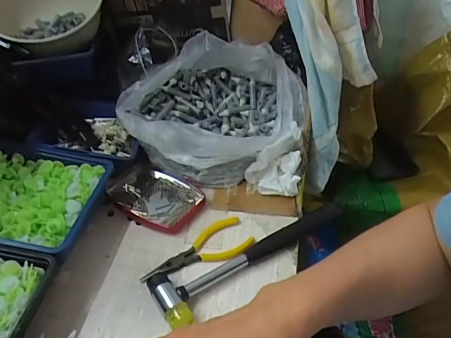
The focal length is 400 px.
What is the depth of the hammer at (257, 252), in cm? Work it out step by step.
Edge pixels: (149, 290), (341, 211)
Actual span parallel to the image plane: about 22.5 cm
Apparent span = sqrt((341 - 149)^2 + (290 - 211)^2) = 208 px
Distance from the camera = focal length * actual span / apparent span = 400 * 22.5 / 208 = 43.3 cm
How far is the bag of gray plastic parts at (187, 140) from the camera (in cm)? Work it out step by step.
Edge pixels: (152, 162), (283, 58)
Actual span parallel to the image plane: about 23.0 cm
Apparent span = sqrt((283 - 152)^2 + (162 - 58)^2) = 167 px
Distance from the camera = focal length * actual span / apparent span = 400 * 23.0 / 167 = 55.1 cm
